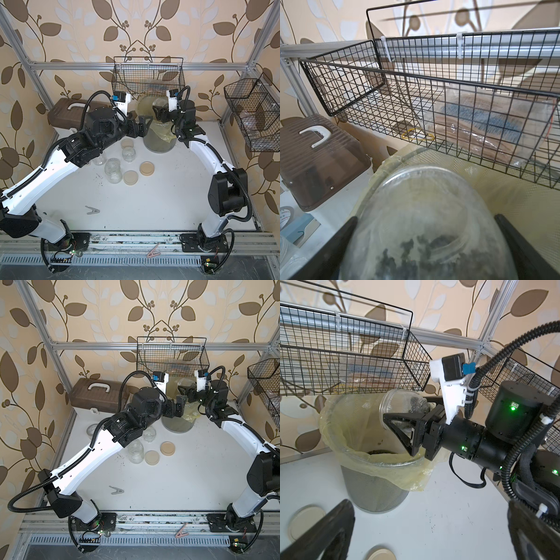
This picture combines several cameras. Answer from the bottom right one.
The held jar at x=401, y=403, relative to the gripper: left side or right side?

Left.

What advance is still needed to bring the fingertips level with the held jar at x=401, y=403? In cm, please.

20 centimeters.

